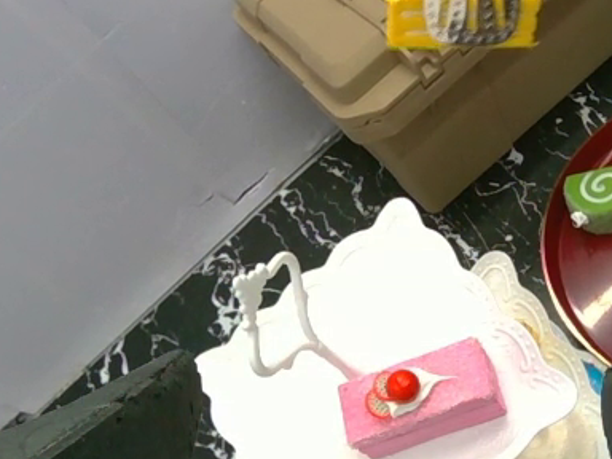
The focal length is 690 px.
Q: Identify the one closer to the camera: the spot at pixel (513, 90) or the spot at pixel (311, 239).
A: The spot at pixel (513, 90)
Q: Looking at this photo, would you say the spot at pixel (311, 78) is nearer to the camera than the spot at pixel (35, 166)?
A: Yep
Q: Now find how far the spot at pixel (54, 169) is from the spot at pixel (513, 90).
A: Roughly 44 centimeters
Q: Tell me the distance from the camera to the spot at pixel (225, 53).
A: Roughly 73 centimeters
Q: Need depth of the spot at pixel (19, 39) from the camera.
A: Roughly 64 centimeters
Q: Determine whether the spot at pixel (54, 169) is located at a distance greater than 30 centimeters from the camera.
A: Yep
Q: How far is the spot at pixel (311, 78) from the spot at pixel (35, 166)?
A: Roughly 30 centimeters
